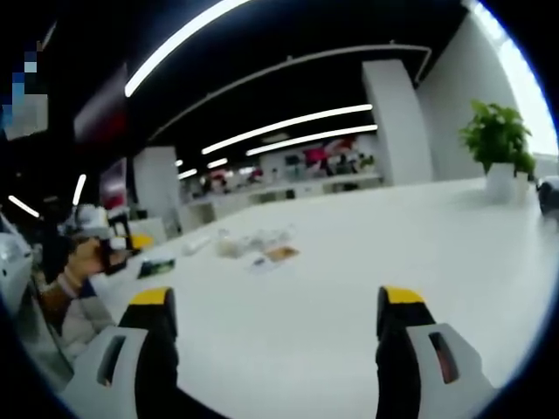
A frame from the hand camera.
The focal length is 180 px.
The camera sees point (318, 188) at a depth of 2.551 meters.
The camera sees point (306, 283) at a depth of 0.279 meters.
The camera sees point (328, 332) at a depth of 0.167 meters.
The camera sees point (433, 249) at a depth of 0.252 meters.
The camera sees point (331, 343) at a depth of 0.149 meters.
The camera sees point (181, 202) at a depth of 3.998 meters.
